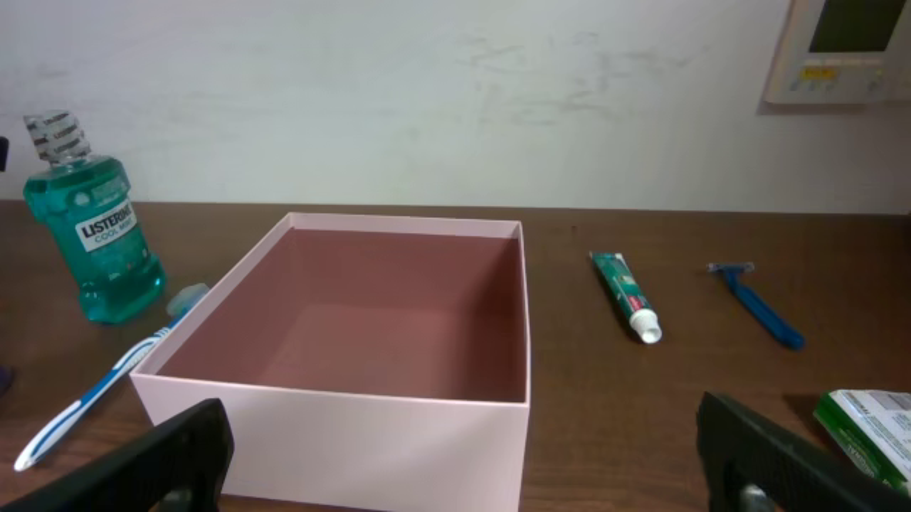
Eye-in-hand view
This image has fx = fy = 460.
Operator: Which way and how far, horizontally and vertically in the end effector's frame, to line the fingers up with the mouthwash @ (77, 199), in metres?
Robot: left by 0.296 metres, then down by 0.039 metres
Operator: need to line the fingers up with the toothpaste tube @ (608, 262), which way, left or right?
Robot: right
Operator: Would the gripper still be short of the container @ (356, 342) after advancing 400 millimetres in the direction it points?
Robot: no
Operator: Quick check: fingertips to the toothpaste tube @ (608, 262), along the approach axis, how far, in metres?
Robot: about 0.351 metres
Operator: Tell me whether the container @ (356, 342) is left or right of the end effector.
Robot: left
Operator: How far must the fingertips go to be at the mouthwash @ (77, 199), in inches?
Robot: about 15.9 inches
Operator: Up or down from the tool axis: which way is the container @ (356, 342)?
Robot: down
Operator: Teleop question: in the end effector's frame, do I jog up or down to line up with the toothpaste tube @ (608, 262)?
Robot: down
